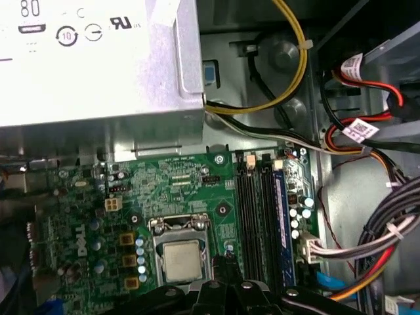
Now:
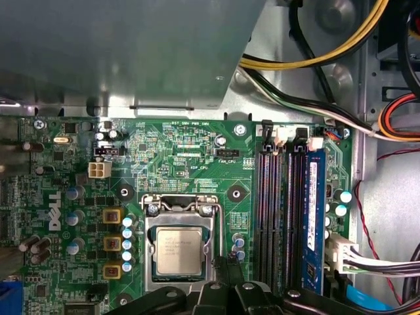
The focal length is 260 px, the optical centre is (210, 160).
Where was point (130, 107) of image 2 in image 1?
[131, 150]
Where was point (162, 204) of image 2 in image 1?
[165, 225]
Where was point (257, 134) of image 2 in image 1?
[233, 161]
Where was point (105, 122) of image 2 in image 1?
[113, 165]
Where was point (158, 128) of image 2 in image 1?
[155, 166]
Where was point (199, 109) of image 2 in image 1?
[185, 146]
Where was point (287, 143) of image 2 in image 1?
[257, 165]
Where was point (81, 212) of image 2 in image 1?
[102, 239]
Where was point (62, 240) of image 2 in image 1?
[89, 262]
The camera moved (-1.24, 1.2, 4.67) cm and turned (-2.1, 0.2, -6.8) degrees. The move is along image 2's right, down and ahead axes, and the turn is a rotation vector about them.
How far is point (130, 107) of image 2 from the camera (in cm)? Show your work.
In image 1: (131, 150)
Lens distortion: small
With the camera's turn undone = (131, 150) rotated by (2.1, -0.2, 6.8) degrees = (132, 131)
Parallax in y = 131 - 107 = 24 px
Pixels from centre = 131 - 160 = -29 px
Depth = (focal length * move down - pixels from centre * move ahead) / parallax = (260 * 1.2 - (-29) * 4.67) / 24 = (312 - (-135.43)) / 24 = 447.43 / 24 = 18.6 cm
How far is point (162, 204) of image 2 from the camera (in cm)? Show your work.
In image 1: (165, 225)
Lens distortion: small
With the camera's turn undone = (165, 225) rotated by (2.1, -0.2, 6.8) degrees = (158, 209)
Parallax in y = 209 - 204 = 5 px, too small to triangulate
Estimated depth: about 17.0 cm
